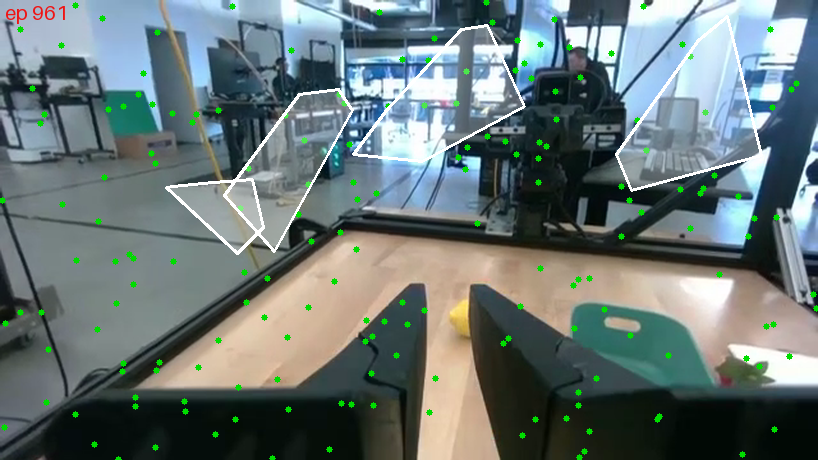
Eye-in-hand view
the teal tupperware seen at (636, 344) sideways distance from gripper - Right: 216 millimetres.
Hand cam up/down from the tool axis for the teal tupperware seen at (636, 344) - Down.
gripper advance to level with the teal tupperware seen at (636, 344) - 258 millimetres.
